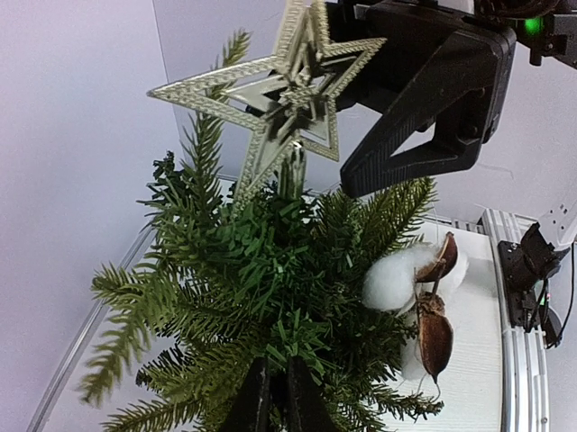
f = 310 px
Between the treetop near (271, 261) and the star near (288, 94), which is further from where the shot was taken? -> The treetop.
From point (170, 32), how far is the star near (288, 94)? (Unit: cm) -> Approximately 57.3cm.
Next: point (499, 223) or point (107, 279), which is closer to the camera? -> Point (107, 279).
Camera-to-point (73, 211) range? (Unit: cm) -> Approximately 43.5cm.
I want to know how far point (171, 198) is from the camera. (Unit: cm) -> Approximately 11.9cm.
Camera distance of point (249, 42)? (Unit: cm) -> Approximately 50.5cm.
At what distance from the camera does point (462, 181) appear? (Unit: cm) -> Approximately 57.9cm.
